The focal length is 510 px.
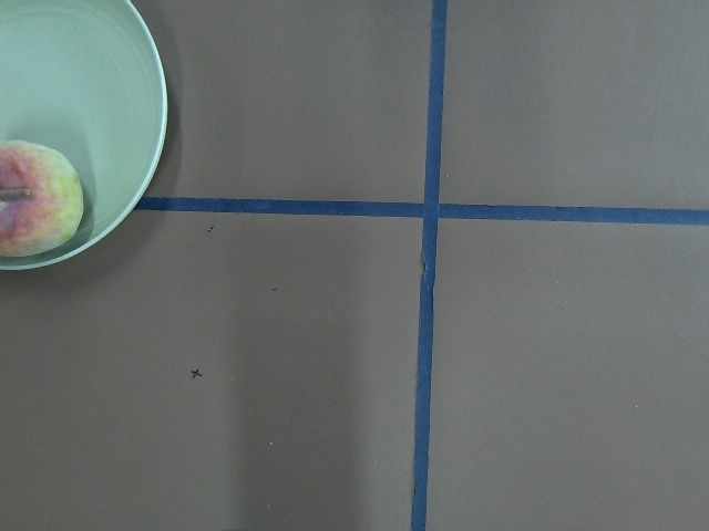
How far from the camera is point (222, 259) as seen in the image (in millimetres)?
375

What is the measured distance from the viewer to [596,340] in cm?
35.2

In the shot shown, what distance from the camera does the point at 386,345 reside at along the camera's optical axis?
36.4 centimetres

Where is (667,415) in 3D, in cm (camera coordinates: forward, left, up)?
(34.8, -21.2, -10.4)

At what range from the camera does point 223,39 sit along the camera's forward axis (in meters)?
0.38

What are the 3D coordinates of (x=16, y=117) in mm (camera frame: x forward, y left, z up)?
(384, 256, 110)

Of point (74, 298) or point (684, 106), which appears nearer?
point (684, 106)

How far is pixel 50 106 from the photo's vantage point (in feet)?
1.25

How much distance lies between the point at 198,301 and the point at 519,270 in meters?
0.23

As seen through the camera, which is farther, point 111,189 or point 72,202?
point 111,189

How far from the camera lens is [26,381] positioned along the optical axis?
1.269 feet

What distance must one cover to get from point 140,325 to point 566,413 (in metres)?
0.31

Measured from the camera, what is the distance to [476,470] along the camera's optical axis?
0.36 meters

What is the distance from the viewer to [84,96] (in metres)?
0.38

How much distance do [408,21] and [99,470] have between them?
40.0 centimetres

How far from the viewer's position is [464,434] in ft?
1.18

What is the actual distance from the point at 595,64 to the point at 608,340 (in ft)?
0.62

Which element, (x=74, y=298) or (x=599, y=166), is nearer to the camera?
(x=599, y=166)

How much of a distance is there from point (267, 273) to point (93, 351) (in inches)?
5.69

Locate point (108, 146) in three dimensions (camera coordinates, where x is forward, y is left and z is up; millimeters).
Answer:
(377, 182, 86)

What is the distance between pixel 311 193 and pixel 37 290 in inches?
8.72
